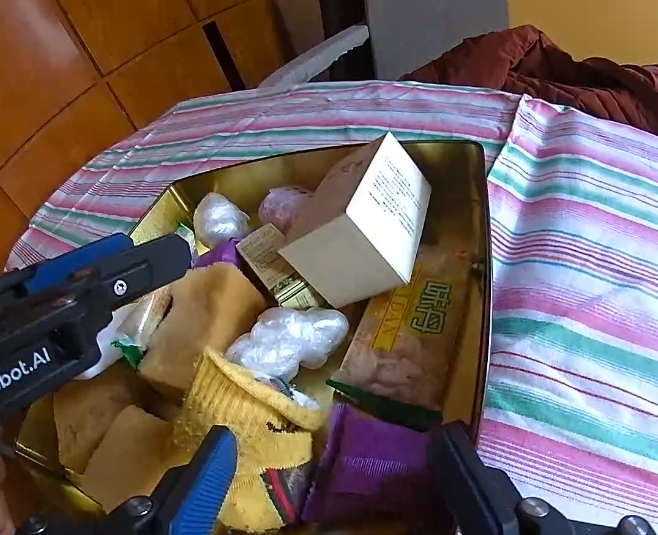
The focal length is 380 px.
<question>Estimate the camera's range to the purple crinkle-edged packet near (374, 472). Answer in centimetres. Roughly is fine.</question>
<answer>Estimated at 12 centimetres.</answer>
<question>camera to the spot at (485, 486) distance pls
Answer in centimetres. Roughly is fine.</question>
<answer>7 centimetres, roughly.</answer>
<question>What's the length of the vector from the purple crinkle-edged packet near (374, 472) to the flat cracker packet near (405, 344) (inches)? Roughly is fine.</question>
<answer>Around 3 inches.</answer>
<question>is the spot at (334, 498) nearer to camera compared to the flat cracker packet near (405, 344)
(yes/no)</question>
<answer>Yes.</answer>
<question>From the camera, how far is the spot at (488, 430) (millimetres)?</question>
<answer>That's 154 millimetres.</answer>
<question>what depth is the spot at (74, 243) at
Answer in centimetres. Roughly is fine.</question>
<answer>Estimated at 48 centimetres.</answer>
